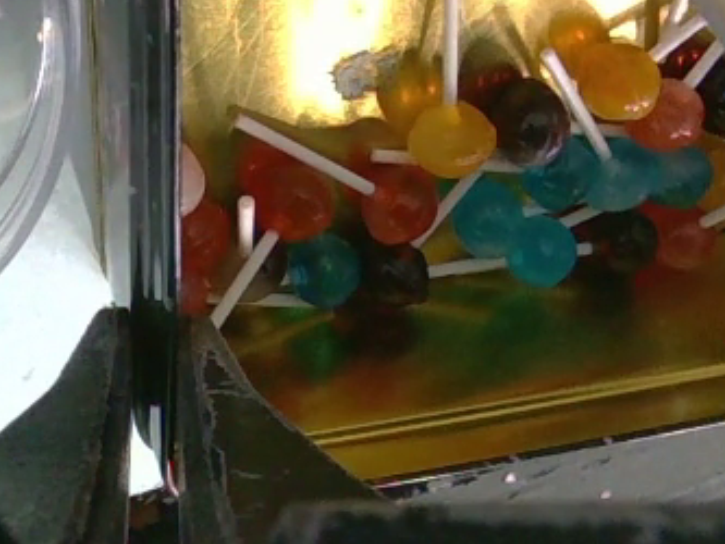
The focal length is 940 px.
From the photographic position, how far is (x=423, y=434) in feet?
0.621

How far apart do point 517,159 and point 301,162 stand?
4.1 centimetres

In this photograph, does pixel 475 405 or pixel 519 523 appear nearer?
pixel 519 523

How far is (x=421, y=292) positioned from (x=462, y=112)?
0.038 metres

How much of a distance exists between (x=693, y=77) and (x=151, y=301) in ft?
0.413

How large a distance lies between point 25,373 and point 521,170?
0.111m

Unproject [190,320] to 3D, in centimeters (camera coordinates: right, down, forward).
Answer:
(-2.5, 0.7, 13.2)

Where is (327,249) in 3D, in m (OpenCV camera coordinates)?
(-0.008, -0.005, 0.187)

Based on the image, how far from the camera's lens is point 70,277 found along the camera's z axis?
0.182 metres

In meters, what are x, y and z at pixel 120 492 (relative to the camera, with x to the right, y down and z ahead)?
(-0.020, 0.019, 0.077)

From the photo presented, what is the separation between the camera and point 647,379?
20.7 cm

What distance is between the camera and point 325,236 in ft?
0.619

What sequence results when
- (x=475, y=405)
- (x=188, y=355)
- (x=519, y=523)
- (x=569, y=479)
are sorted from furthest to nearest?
(x=569, y=479) → (x=475, y=405) → (x=188, y=355) → (x=519, y=523)

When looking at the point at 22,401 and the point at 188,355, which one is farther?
the point at 22,401

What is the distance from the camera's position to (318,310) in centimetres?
19.2

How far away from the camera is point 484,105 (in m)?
0.187

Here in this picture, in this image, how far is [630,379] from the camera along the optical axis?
0.206 m

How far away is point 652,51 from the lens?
7.62 inches

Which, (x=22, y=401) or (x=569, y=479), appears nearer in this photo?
(x=22, y=401)

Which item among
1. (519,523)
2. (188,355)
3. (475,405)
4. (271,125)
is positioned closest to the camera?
(519,523)

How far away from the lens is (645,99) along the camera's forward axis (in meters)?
0.185

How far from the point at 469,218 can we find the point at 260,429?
0.354ft

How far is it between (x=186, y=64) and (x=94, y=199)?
3.3cm
